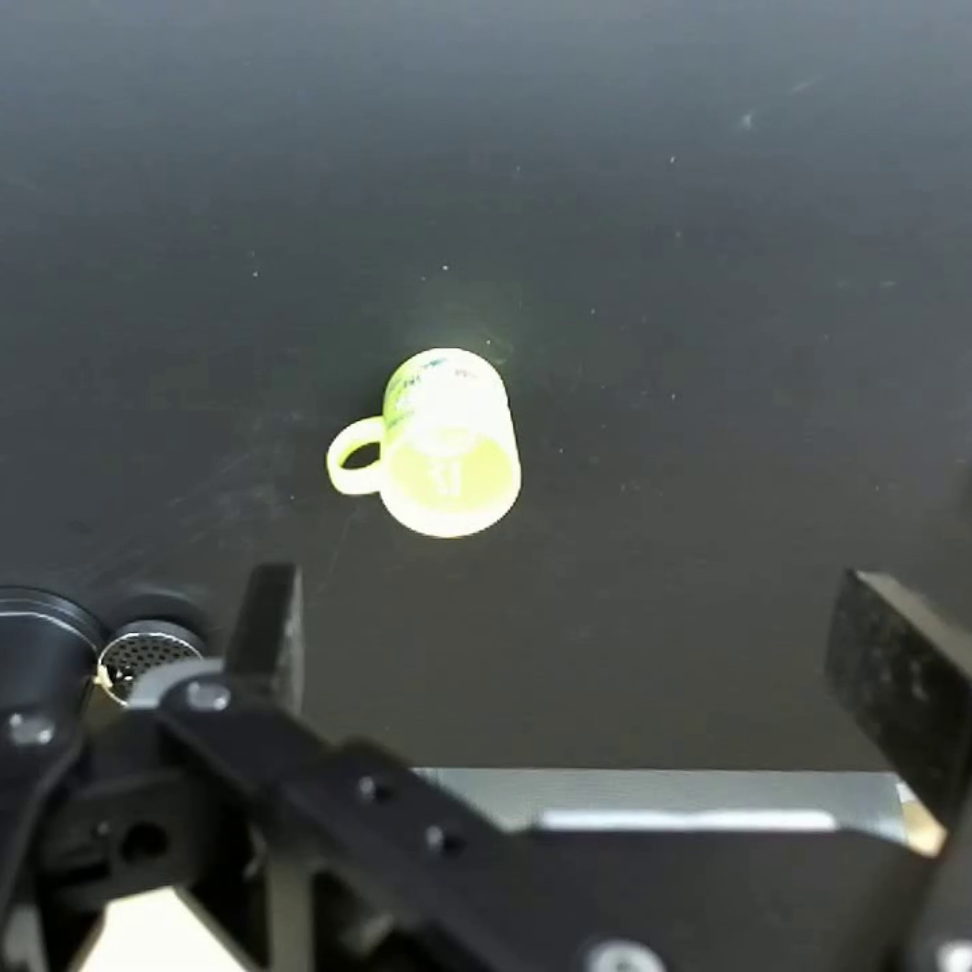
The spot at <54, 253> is 0 mm above the table.
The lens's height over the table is 596 mm.
